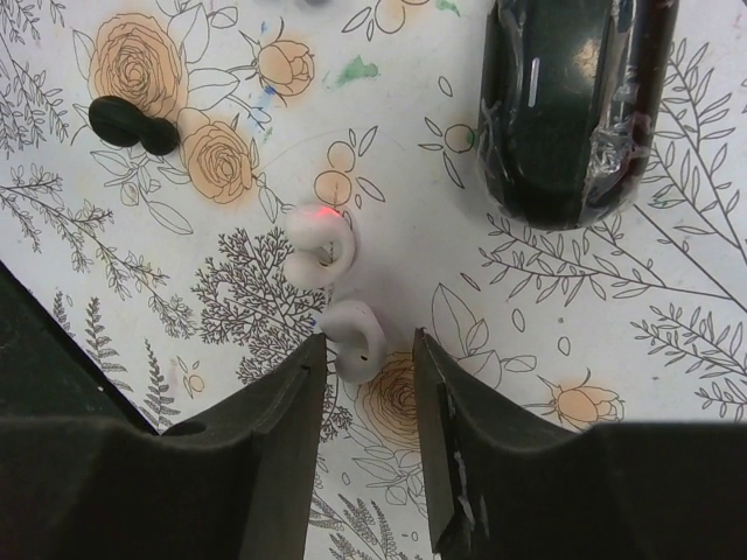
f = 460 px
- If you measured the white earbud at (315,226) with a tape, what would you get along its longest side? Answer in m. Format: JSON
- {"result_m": 0.027}
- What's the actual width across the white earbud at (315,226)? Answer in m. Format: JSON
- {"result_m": 0.019}
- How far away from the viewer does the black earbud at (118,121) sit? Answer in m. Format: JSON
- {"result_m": 0.142}
